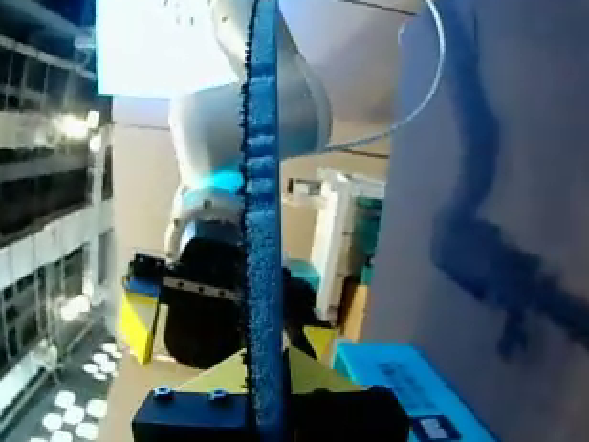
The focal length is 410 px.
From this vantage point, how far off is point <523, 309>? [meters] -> ~0.40 metres
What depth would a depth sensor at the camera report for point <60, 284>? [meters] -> ~5.66 metres
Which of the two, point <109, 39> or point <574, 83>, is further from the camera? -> point <109, 39>
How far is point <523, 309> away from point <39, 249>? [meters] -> ~6.10 metres
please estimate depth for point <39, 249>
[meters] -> ~5.03 metres
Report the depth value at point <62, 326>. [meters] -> ~5.62 metres
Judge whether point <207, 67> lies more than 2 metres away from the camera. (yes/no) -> no
